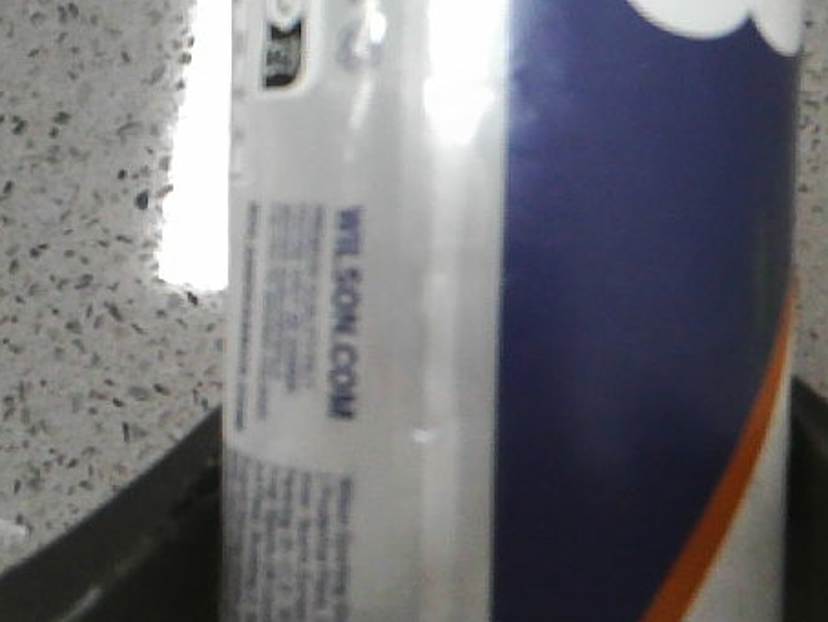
The straight-line distance between the gripper tips and the can at pixel (518, 41) is 61 mm.
